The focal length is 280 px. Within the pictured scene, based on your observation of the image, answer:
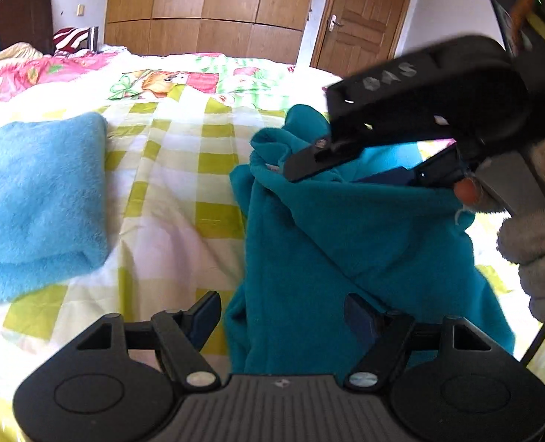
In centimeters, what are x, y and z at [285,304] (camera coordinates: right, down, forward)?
(0.7, 4.6, 15.0)

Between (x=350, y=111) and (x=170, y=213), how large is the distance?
0.637 ft

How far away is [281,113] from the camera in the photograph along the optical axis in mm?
546

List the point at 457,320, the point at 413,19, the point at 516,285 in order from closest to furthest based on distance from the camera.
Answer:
the point at 457,320 < the point at 516,285 < the point at 413,19

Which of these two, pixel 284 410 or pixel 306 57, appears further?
pixel 306 57

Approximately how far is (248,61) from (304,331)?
3.566 feet

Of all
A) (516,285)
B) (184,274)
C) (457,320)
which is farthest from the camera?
(516,285)

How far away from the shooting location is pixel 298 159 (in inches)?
6.26

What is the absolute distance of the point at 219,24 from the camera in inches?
68.06

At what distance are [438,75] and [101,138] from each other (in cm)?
34.7

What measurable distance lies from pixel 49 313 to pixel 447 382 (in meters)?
0.247

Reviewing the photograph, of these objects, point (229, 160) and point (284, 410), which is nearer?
point (284, 410)

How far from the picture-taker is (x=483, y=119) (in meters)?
0.088

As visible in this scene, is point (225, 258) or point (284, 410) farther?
point (225, 258)

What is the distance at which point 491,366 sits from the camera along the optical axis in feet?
0.163

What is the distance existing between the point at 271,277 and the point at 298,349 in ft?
0.145

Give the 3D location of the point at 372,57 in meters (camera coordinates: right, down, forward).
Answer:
(1.061, -1.788, 2.494)

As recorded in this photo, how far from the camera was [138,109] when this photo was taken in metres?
0.477

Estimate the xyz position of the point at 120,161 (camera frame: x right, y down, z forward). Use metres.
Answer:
(-0.203, -0.081, 0.324)

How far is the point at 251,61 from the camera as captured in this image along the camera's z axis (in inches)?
38.68

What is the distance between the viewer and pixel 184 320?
100mm

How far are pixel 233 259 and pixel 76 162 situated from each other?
0.179 meters

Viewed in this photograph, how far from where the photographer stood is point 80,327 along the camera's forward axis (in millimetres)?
159
